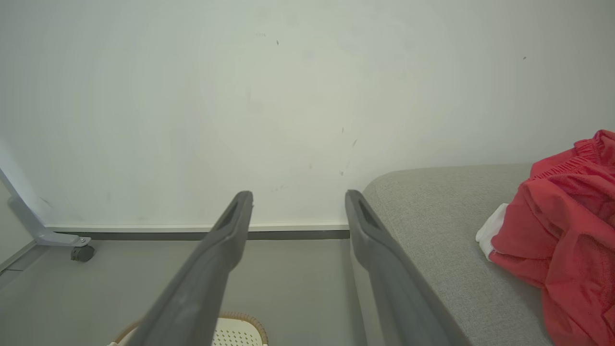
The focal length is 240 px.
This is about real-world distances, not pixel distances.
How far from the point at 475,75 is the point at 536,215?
0.45 meters

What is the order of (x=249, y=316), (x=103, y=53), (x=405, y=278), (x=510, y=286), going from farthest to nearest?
1. (x=103, y=53)
2. (x=249, y=316)
3. (x=510, y=286)
4. (x=405, y=278)

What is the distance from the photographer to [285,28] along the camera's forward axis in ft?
1.62

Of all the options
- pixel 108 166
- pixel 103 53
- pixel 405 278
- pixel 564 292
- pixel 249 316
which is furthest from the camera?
pixel 108 166

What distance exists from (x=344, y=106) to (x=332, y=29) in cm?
16.2

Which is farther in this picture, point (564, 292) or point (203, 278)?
point (564, 292)

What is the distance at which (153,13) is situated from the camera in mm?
489

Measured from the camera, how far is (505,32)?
46.9cm

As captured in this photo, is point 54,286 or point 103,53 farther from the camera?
point 54,286

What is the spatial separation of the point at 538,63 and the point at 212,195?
0.90 meters

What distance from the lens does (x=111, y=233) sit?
0.85 metres

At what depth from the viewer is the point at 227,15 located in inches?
19.12

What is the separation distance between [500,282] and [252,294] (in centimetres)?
57.2

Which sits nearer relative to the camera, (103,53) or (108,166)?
(103,53)

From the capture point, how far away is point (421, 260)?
31.0 cm

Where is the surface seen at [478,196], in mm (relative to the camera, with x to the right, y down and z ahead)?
(273, 10, 372)

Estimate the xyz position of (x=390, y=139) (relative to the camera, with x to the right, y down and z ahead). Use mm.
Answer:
(213, -132, 606)

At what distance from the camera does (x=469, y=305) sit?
24.4cm

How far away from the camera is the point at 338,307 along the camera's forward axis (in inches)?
23.63

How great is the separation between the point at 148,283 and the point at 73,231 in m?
0.44

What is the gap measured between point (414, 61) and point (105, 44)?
71.0 cm

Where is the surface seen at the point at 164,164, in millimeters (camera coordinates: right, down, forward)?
(-423, -77, 685)

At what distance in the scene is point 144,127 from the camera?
24.70 inches
